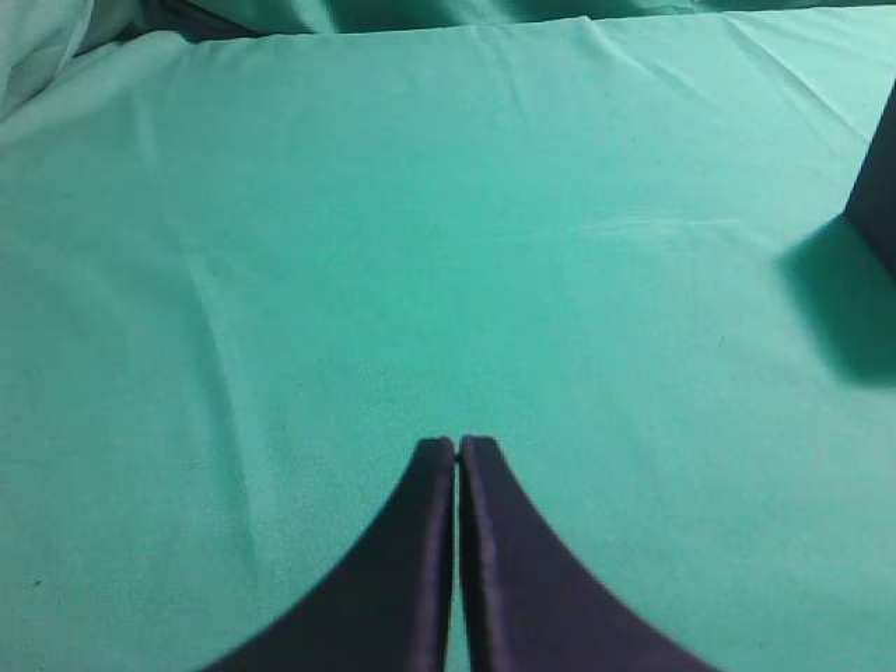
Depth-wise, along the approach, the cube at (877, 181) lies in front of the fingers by 25.6 cm.
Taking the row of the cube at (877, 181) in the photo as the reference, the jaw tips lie below it.
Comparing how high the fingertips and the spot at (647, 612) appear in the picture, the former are higher.
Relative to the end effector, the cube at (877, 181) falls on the right.
